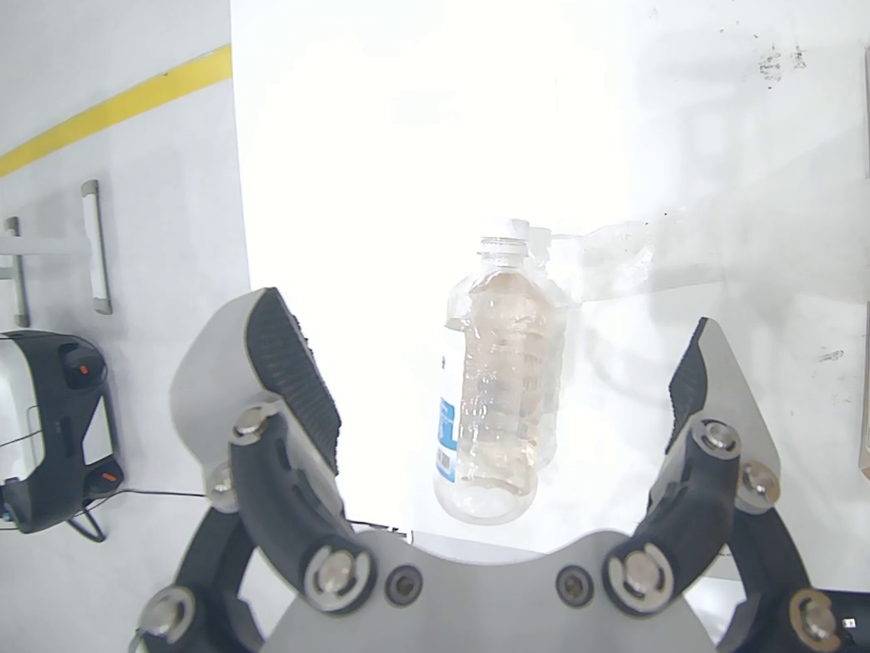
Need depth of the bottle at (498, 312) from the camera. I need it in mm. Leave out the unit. 280
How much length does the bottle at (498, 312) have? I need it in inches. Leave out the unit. 8
